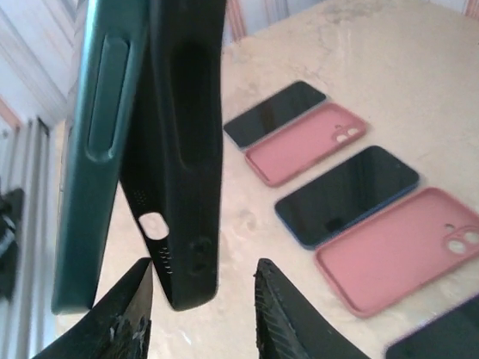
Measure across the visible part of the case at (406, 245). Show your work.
True size ≈ 15.3 cm
Edge pixels: (333, 288), (469, 209)
Size in the image = √((469 - 333)² + (288 - 209)²) = 157 px
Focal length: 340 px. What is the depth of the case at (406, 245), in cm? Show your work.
Depth = focal length × true size / size in the image = 340 × 15.3 / 157 = 33.1 cm
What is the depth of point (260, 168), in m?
0.437
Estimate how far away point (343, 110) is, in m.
0.459
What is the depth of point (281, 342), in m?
0.070
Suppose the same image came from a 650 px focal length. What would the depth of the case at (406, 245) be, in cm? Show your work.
Depth = focal length × true size / size in the image = 650 × 15.3 / 157 = 63.3 cm
